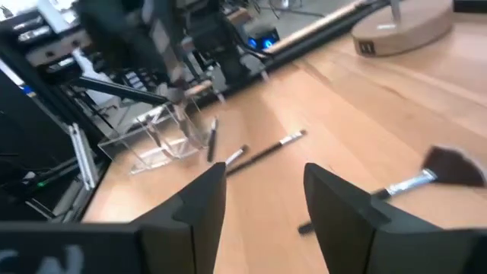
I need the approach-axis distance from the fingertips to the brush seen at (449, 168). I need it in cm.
Still 9.0 cm.

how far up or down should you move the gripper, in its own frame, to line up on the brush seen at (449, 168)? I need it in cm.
It's 4.1 cm down in the gripper's frame.

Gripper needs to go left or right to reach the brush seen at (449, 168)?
Right, that's it.

